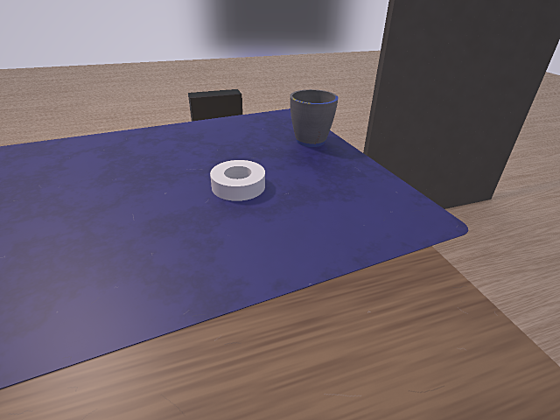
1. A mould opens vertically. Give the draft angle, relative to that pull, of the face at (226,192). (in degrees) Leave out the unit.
0
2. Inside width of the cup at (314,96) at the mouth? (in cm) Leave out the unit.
6.1
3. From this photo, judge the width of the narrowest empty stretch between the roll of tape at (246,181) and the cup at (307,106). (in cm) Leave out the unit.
10.7
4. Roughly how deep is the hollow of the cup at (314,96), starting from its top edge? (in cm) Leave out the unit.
6.6
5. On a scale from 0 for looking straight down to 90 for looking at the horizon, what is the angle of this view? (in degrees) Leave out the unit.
55
